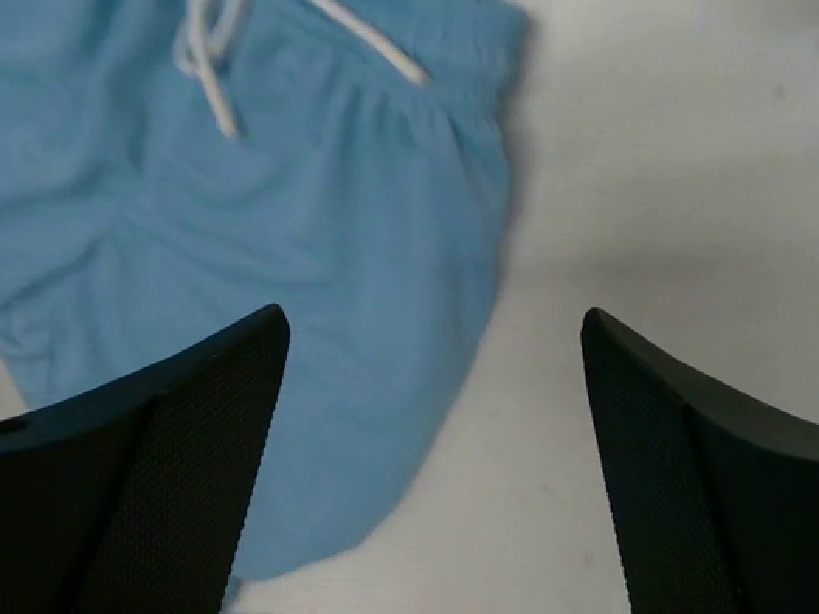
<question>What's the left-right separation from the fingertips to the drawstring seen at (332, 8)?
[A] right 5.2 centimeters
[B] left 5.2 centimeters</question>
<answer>[B] left 5.2 centimeters</answer>
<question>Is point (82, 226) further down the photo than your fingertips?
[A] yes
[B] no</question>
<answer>[B] no</answer>
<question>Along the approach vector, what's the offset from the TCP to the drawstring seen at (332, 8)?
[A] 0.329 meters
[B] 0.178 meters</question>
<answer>[B] 0.178 meters</answer>
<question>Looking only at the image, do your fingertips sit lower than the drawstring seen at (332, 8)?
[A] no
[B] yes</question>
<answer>[B] yes</answer>
